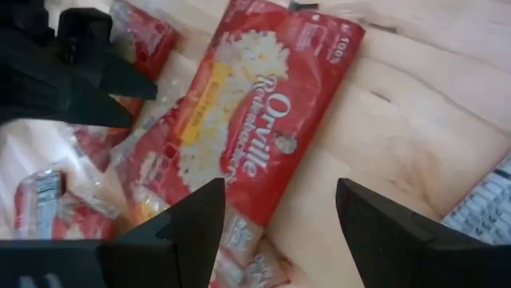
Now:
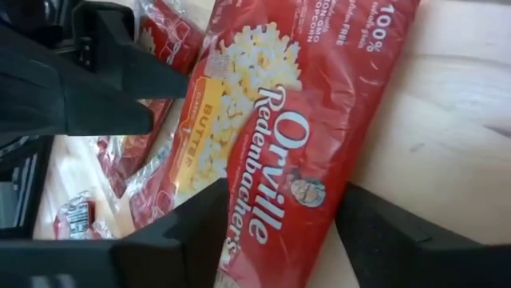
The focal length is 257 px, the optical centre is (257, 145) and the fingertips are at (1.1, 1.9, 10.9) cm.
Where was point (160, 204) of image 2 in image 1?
[167, 153]
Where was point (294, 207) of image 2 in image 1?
[275, 153]
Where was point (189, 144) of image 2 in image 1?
[196, 109]
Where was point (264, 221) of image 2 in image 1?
[254, 162]
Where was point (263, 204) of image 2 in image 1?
[254, 151]
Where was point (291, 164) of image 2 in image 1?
[276, 127]
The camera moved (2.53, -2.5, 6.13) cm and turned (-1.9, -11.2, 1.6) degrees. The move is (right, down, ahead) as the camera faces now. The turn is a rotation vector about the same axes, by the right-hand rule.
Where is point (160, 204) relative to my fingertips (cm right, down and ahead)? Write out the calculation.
In image 1: (167, 153)
Lens distortion: small
Corrected for the turn = (167, 153) rotated by (1.9, 11.2, -1.6) degrees = (221, 146)
Shift in x = 221 - 160 = 61 px
Pixels from centre = 221 - 257 = -36 px
Depth = (focal length * move right - pixels from centre * move ahead) / shift = (257 * 2.53 - (-36) * 6.13) / 61 = (650.21 - (-220.68)) / 61 = 870.89 / 61 = 14.3 cm
Right of the camera = (x - centre x) * depth / focal length = (160 - 257) * 14.3 / 257 = -5.4 cm
Down from the camera = (y - centre y) * depth / focal length = (204 - 145) * 14.3 / 257 = 3.3 cm
From the fingertips = (right, down, depth) - fingertips = (-5.4, 3.3, 14.3) - (1.1, 1.9, 10.9) = (-6.5, 1.4, 3.4) cm
Between the fingers? no
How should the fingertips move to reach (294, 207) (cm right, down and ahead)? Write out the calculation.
In image 1: (275, 153)
Lens distortion: small
Corrected for the turn = (275, 153) rotated by (1.9, 11.2, -1.6) degrees = (327, 143)
Shift in y = 143 - 207 = -64 px
Pixels from centre = 143 - 145 = -2 px
Depth = (focal length * move down - pixels from centre * move ahead) / shift = (257 * (-2.5) - (-2) * 6.13) / (-64) = (-642.5 - (-12.26)) / (-64) = -630.24 / (-64) = 9.8 cm
Right of the camera = (x - centre x) * depth / focal length = (294 - 257) * 9.8 / 257 = 1.4 cm
Down from the camera = (y - centre y) * depth / focal length = (207 - 145) * 9.8 / 257 = 2.4 cm
From the fingertips = (right, down, depth) - fingertips = (1.4, 2.4, 9.8) - (1.1, 1.9, 10.9) = (0.3, 0.5, -1.1) cm
Between the fingers? yes
